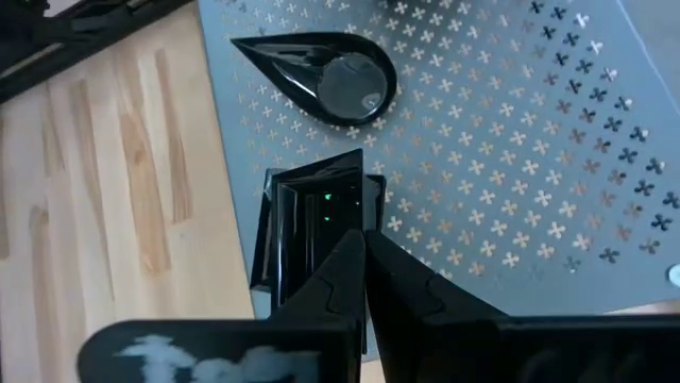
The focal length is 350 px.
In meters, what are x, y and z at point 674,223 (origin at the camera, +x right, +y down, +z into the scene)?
(0.144, 0.014, 0.146)

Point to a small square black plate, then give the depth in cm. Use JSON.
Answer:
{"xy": [313, 218], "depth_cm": 14.3}

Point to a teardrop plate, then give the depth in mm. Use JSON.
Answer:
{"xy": [329, 80], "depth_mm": 190}

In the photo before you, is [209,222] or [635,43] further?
[209,222]

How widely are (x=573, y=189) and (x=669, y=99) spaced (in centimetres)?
5.6

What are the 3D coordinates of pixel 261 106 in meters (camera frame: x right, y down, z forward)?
(-0.048, -0.054, 0.218)

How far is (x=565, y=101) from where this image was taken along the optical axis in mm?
165

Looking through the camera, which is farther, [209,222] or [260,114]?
[209,222]

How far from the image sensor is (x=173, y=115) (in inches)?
17.16

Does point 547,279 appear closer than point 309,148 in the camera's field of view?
Yes

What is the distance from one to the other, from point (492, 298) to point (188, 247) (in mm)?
338

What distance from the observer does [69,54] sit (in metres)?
0.487

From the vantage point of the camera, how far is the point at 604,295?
15.1 centimetres

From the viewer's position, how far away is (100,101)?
474 mm

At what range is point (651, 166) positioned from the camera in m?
0.151

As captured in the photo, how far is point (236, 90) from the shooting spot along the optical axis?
22.6 centimetres

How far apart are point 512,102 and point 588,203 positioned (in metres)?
0.059

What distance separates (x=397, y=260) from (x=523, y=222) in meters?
0.111

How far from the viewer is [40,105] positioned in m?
0.505
